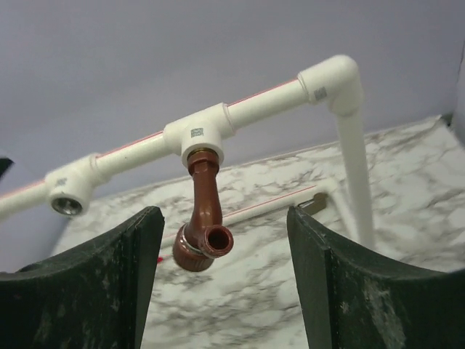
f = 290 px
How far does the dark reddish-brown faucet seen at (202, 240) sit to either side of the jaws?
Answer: 1.5 centimetres to the left
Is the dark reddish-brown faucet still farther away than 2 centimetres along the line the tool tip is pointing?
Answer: no
